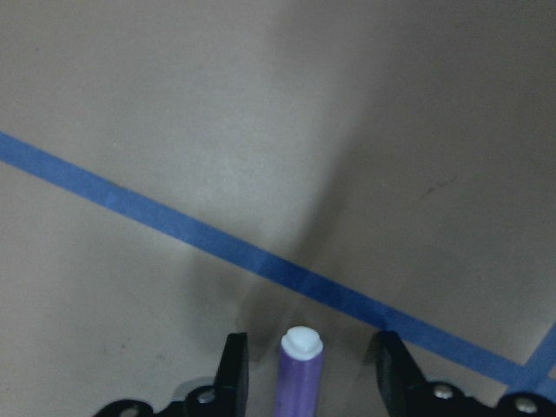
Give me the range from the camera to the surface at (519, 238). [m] 0.141m
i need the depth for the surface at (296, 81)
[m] 0.131m
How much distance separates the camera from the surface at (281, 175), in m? 0.139m
